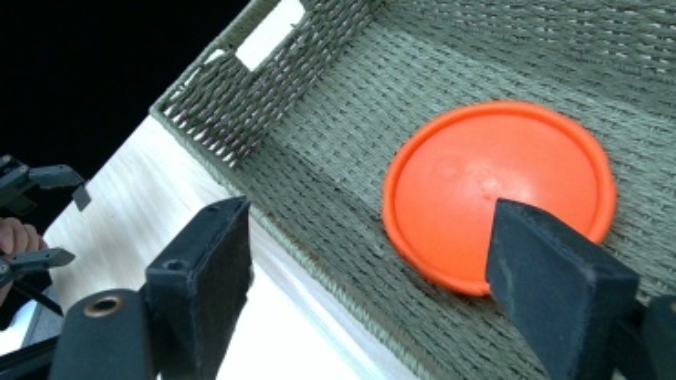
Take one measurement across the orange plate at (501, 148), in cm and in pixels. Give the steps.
Actual size ≈ 14.7 cm
Opposite edges: (390, 239), (597, 142)
Apparent size = √((597 − 390)² + (239 − 142)²) = 229 px
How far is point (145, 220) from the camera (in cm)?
46.9
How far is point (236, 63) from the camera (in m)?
0.358
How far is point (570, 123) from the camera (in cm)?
26.7
